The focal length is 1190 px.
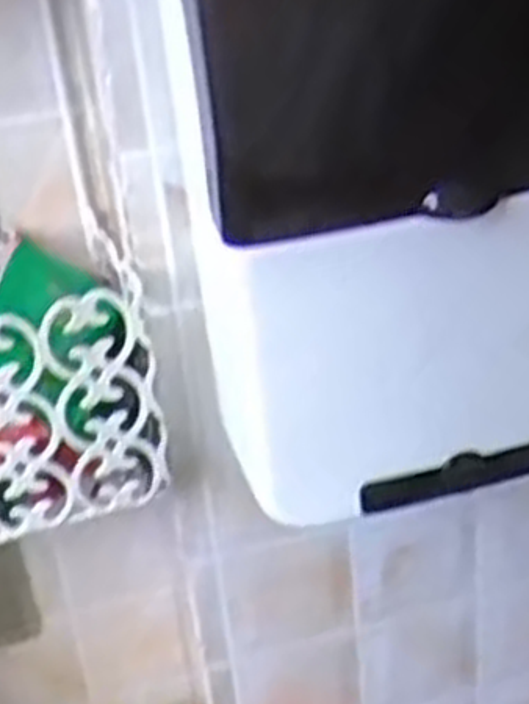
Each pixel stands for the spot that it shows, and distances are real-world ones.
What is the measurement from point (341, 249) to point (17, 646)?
0.374 metres

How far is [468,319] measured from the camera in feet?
1.667

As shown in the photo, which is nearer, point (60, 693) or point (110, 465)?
point (110, 465)

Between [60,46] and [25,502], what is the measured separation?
214 mm

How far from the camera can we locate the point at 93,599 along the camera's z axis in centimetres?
72.3

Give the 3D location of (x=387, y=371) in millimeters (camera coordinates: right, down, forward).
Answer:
(53, 9, 513)

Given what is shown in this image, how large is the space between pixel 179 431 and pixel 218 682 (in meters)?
0.169

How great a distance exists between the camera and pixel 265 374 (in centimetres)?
50.8

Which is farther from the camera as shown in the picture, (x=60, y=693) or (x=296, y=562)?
(x=60, y=693)

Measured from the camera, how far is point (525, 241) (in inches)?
19.43

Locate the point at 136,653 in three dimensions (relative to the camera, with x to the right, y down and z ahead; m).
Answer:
(-0.081, 0.192, 0.748)

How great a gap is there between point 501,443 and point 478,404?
26 mm

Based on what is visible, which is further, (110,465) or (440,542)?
(440,542)

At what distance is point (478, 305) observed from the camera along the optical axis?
1.656 feet

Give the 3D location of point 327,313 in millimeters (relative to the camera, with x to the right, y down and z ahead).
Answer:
(26, -15, 491)

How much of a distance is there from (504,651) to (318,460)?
0.891ft

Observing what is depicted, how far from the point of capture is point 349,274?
48.2cm

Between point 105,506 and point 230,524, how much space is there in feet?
0.268

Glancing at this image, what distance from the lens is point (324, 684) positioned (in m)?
0.698

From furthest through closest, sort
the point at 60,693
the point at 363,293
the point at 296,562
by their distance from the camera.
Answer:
the point at 60,693, the point at 296,562, the point at 363,293

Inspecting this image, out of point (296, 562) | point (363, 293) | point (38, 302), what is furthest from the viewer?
point (296, 562)

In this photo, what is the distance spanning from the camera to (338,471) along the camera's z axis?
21.00 inches

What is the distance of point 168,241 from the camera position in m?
0.544
